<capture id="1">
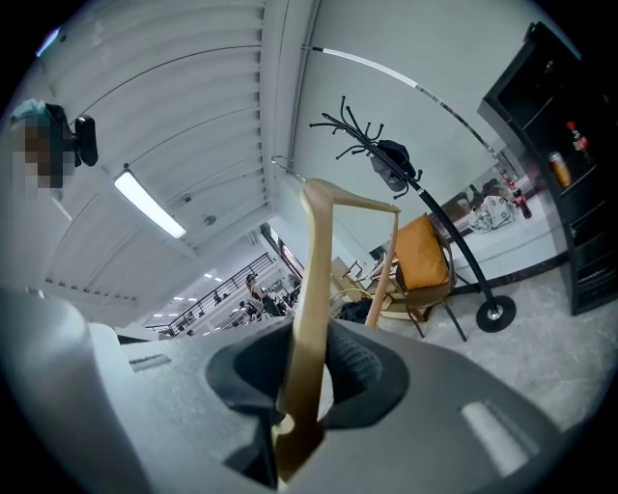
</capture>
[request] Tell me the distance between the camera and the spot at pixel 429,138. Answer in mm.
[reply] 719
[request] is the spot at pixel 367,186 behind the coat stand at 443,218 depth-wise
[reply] Yes.
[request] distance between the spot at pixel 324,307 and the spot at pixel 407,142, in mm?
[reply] 1362
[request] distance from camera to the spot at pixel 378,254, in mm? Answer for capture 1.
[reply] 2035
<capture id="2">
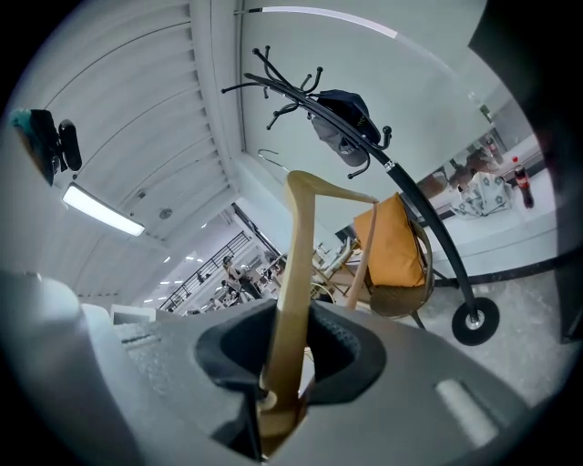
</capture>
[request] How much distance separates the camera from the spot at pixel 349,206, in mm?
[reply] 1241
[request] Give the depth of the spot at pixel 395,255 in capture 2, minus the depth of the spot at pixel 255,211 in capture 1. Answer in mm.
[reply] -2484
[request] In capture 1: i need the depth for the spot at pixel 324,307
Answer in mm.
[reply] 97
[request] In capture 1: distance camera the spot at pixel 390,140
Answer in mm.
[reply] 649
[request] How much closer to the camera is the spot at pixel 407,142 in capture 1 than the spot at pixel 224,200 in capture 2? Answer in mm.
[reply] 1923
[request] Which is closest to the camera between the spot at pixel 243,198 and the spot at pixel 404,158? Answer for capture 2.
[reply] spot at pixel 404,158
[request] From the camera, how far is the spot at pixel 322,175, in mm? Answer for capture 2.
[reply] 1233
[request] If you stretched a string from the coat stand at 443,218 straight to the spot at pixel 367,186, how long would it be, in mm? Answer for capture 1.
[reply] 944
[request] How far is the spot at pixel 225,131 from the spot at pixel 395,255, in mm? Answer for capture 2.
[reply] 2234
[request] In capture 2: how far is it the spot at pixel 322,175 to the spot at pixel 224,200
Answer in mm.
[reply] 2354
